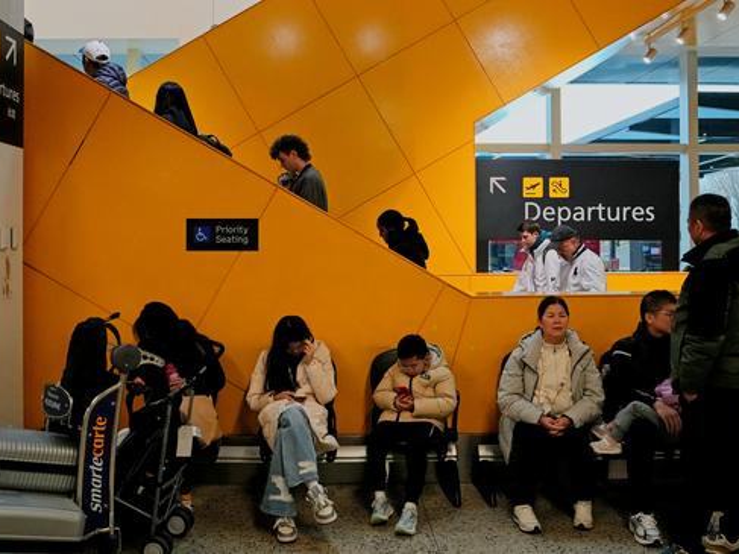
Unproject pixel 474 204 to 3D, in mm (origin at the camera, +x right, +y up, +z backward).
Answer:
(1039, 724, -8150)

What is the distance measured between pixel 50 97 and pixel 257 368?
196 cm

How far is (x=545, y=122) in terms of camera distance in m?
9.80

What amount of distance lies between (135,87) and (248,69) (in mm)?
1121

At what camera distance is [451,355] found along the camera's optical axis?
4.95 m

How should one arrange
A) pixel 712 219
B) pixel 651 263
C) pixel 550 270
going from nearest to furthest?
pixel 712 219, pixel 550 270, pixel 651 263

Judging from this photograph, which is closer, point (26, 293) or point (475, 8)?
point (26, 293)

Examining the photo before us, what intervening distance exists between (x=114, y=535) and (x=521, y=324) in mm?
2673

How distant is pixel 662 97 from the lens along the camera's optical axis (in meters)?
10.4

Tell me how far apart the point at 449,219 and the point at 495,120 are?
1187 millimetres

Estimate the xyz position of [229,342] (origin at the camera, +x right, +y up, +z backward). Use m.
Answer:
(-0.83, -0.39, -4.83)

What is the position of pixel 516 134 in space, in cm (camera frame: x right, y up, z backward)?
(174, 169, -972)

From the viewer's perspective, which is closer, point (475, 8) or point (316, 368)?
point (316, 368)

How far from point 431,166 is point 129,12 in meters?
4.24

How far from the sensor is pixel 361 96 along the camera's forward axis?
7720 mm

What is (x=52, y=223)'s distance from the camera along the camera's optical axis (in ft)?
15.4

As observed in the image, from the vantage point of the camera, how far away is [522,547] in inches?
155

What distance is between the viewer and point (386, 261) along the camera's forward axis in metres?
4.89

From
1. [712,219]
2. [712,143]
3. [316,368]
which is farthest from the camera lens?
[712,143]

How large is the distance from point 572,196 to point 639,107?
289cm

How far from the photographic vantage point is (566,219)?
8.18m

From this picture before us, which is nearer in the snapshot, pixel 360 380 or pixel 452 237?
pixel 360 380

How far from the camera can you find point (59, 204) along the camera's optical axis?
4.70 m
